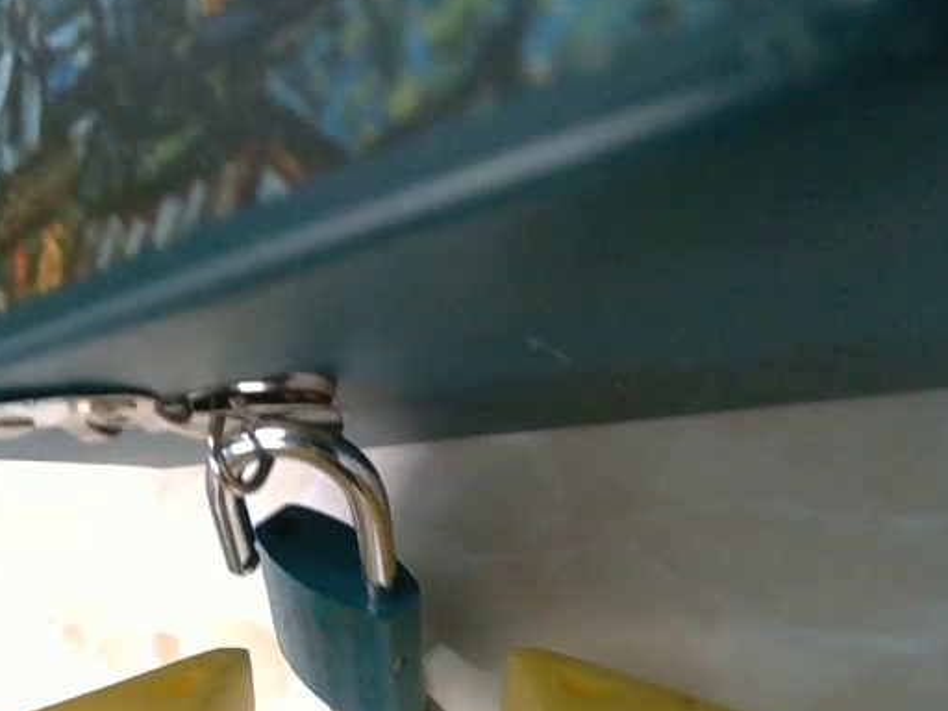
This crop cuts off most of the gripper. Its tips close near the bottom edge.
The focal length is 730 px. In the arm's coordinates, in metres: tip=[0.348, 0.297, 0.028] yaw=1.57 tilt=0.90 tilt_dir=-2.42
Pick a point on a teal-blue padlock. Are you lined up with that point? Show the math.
Teal-blue padlock: pixel (343, 597)
Going straight down, the gripper lands at: (379, 684)
Offset right in the image ≈ 0.002 m
Offset up in the image ≈ 0.012 m
Image right, in the arm's axes = (cos(yaw), sin(yaw)) = (cos(1.57), sin(1.57)) = (0.001, 1.000)
Image up, in the arm's axes = (-sin(yaw), cos(yaw)) = (-1.000, 0.001)
Move = offset right × image right + offset up × image up = 0.002 × (0.001, 1.000) + 0.012 × (-1.000, 0.001) = (-0.012, 0.002) m
Target = tip + move = (0.348, 0.297) + (-0.012, 0.002) = (0.336, 0.299) m
Length of the move = √((-0.012)² + 0.002²) = 0.012 m
Lined up (within 0.02 m)? 0.012 < 0.02, so yes
